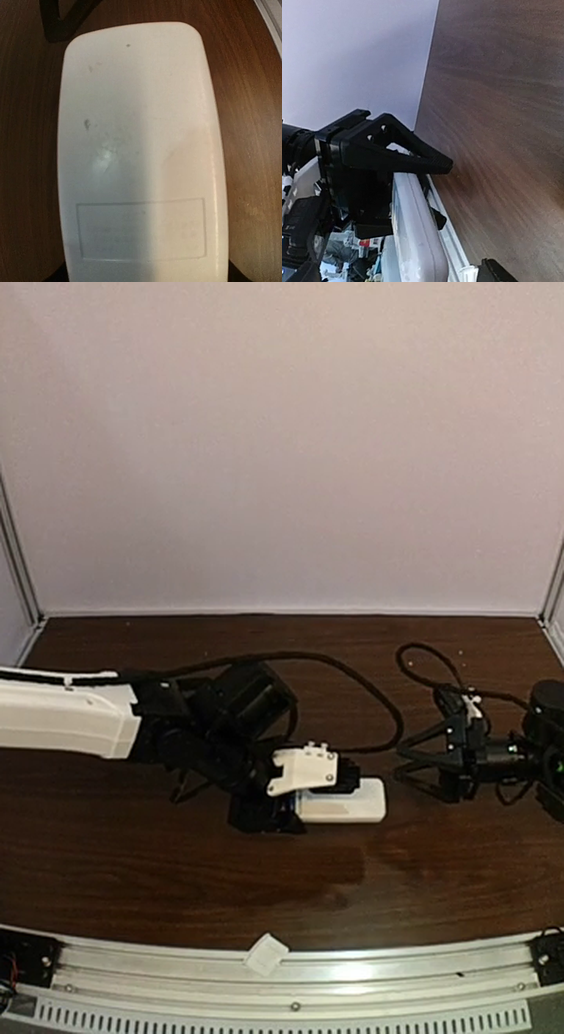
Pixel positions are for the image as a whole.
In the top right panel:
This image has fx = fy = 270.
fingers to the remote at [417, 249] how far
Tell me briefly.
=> 3.0 centimetres from the fingertips.
